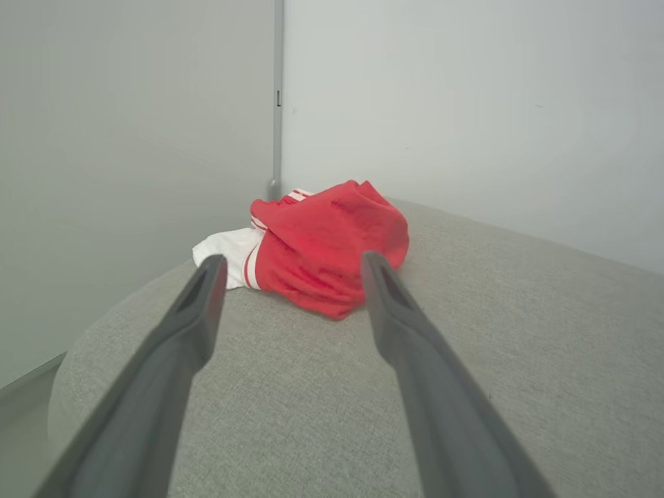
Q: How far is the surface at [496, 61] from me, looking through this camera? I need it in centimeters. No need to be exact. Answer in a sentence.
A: The surface at [496, 61] is at a depth of 59 cm.
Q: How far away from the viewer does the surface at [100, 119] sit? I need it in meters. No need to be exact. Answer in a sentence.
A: The range from the camera to the surface at [100, 119] is 0.48 m.
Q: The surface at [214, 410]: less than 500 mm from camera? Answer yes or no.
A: Yes
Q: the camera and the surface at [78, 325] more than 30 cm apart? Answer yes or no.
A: Yes
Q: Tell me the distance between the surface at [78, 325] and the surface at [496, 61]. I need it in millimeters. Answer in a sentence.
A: The distance separating the surface at [78, 325] and the surface at [496, 61] is roughly 863 mm.
